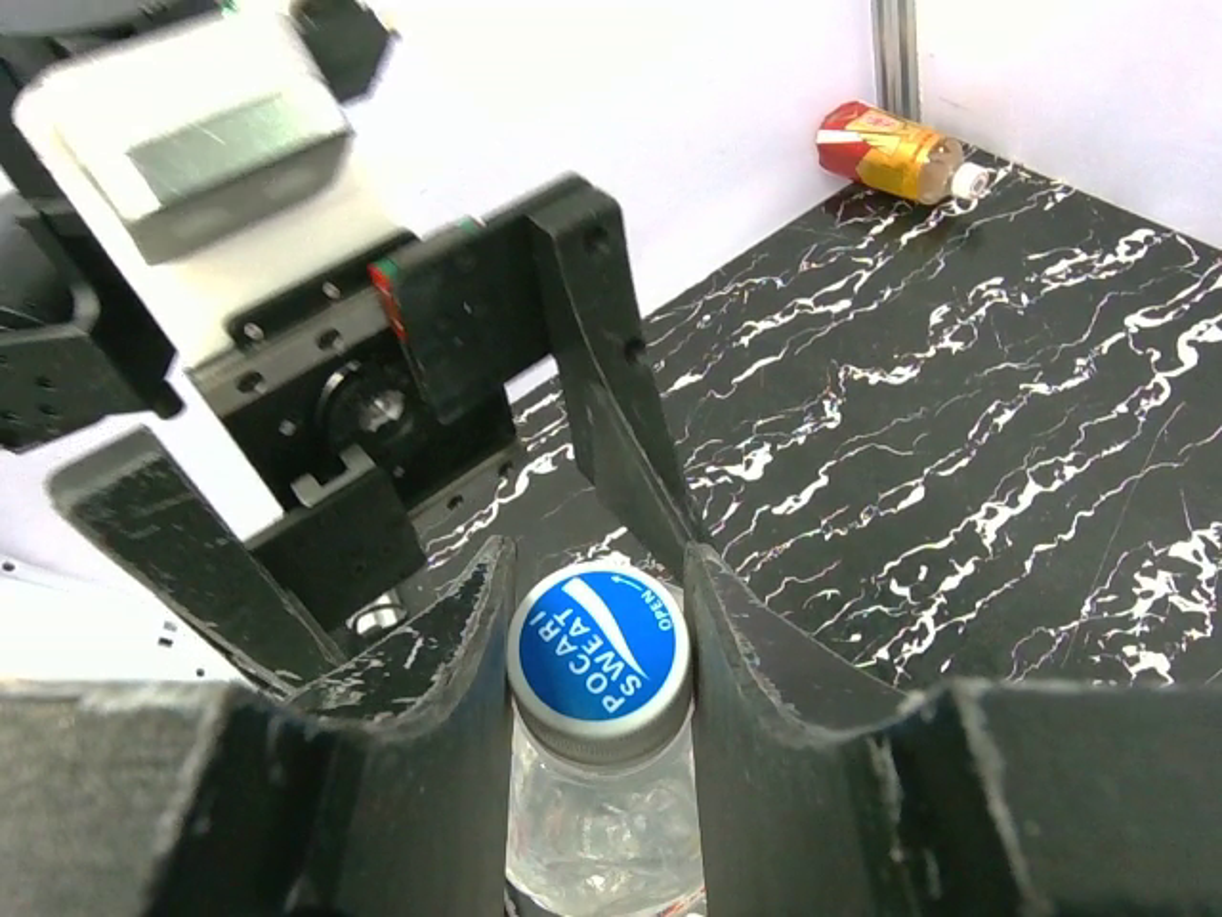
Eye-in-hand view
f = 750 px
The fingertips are 0.39 m off the table.
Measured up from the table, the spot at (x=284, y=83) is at 0.47 m.
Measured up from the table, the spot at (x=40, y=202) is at 0.45 m.
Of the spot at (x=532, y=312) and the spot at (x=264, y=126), the spot at (x=532, y=312) is lower.
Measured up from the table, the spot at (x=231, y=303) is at 0.44 m.
